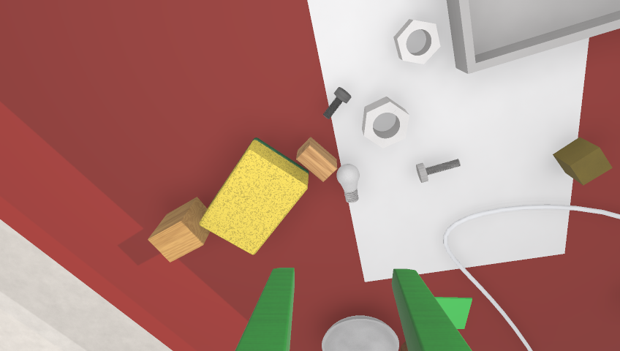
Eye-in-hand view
Prompt: Compute the depth of the block @ (316,159) in camera coordinates. (Unit: centimetres) Number only.
Response: 33.1

Prompt: Compute the depth of the bolt @ (435,169) in camera coordinates. (Unit: centimetres) Number only.
Response: 34.4

Prompt: Compute the depth of the nut @ (391,133) in camera coordinates. (Unit: centimetres) Number only.
Response: 32.9

